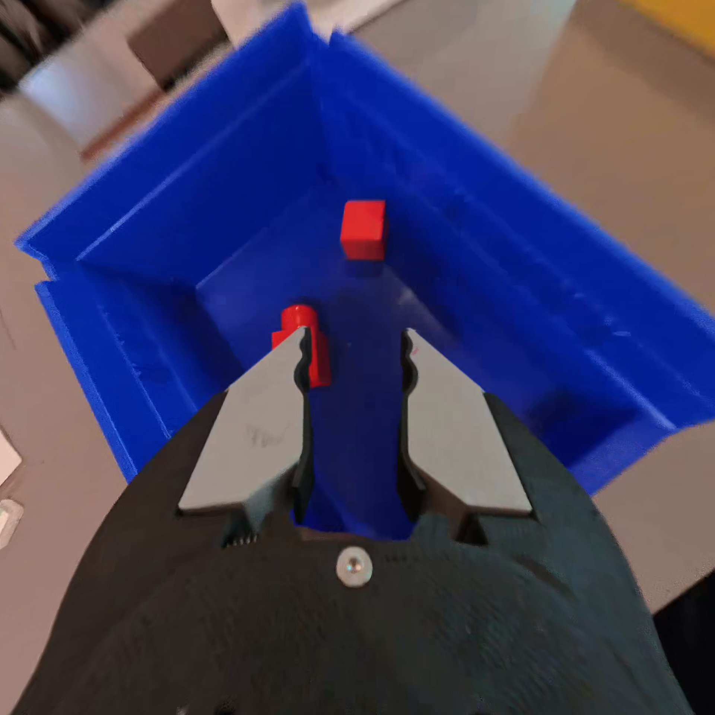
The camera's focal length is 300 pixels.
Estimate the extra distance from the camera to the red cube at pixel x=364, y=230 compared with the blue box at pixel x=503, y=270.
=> about 43mm
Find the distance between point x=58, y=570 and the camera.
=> about 243mm
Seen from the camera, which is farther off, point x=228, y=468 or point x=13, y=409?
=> point x=13, y=409
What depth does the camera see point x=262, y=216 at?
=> about 251mm
